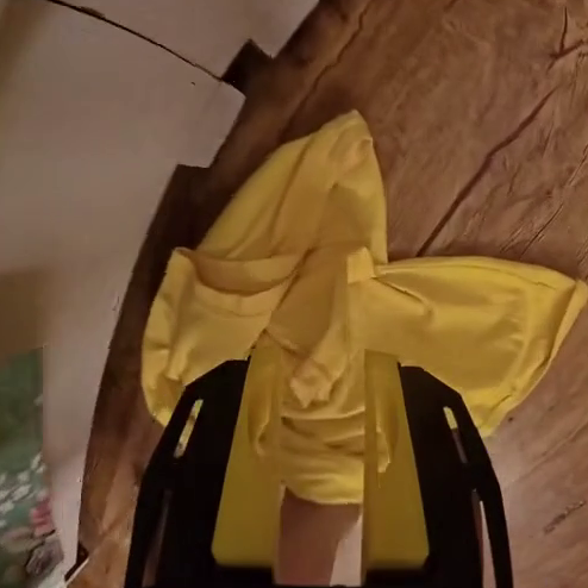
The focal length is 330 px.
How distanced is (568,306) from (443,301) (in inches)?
4.30

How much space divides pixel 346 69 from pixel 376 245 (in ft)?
0.514

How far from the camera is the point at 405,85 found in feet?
0.807

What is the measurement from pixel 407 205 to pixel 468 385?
0.158 m

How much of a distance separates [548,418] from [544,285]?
0.443ft

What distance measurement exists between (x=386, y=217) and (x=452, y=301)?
0.290ft

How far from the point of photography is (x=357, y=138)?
256 mm

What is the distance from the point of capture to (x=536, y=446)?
0.847ft

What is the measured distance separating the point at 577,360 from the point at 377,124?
27.2 centimetres

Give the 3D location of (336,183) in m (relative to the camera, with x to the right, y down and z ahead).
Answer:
(0.034, -0.091, 0.270)

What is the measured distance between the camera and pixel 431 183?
0.256 m

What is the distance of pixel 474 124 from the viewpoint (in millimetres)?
235

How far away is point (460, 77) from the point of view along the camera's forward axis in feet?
0.759

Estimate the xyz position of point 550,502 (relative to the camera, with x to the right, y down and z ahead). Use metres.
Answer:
(0.297, 0.223, 0.258)

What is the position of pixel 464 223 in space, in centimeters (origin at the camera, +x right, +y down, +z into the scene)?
(13.8, -6.2, 25.3)

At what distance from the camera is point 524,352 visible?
239 mm

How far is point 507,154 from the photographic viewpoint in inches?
9.10

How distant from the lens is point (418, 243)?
0.268 metres
